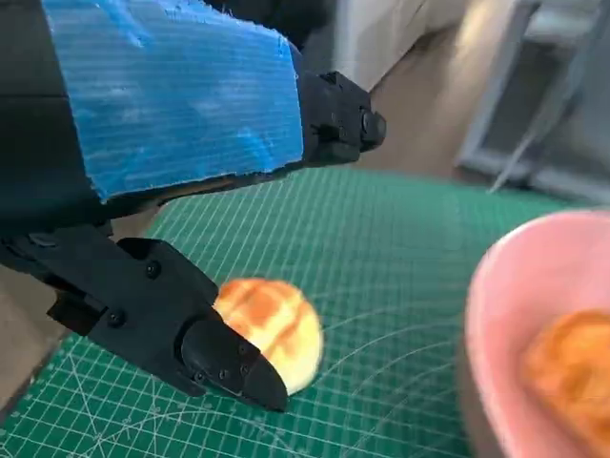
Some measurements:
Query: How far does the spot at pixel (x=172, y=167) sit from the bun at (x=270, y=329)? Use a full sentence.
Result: The straight-line distance between the bun at (x=270, y=329) and the spot at pixel (x=172, y=167) is 16cm.
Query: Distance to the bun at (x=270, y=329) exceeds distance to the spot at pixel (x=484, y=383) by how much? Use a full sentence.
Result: From the viewpoint, the bun at (x=270, y=329) is farther than the spot at pixel (x=484, y=383) by approximately 6cm.
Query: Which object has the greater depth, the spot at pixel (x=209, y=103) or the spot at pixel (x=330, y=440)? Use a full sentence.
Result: From the camera's viewpoint, the farther of the spot at pixel (x=209, y=103) and the spot at pixel (x=330, y=440) is the spot at pixel (x=330, y=440).
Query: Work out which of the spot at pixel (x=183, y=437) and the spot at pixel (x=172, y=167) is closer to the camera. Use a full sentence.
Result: In this photo, of the spot at pixel (x=183, y=437) and the spot at pixel (x=172, y=167), the one closer to the camera is the spot at pixel (x=172, y=167).
